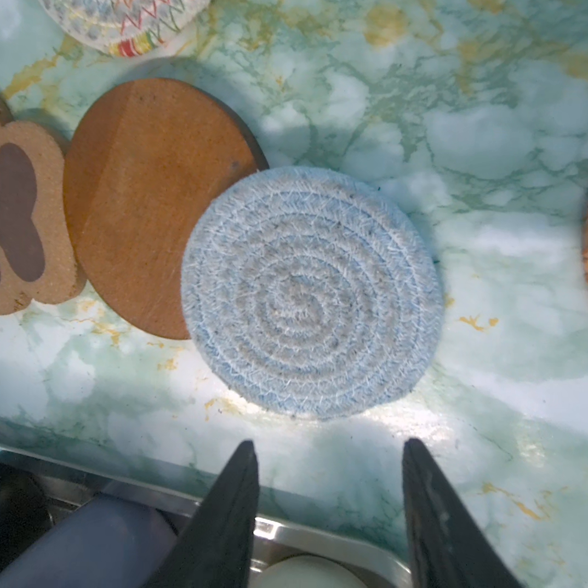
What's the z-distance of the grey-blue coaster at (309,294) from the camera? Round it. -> About 15 centimetres from the camera.
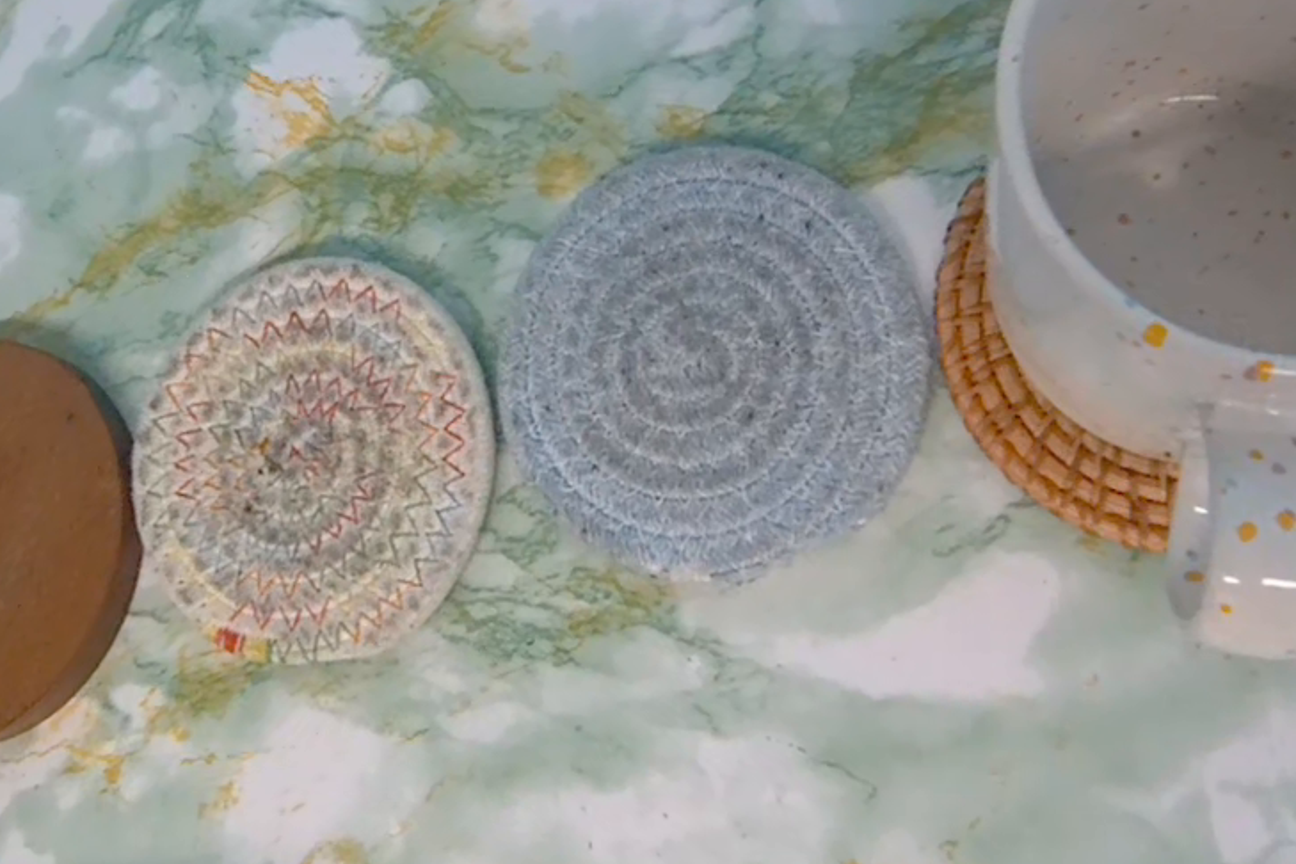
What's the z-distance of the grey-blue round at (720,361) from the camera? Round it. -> About 30 centimetres from the camera.
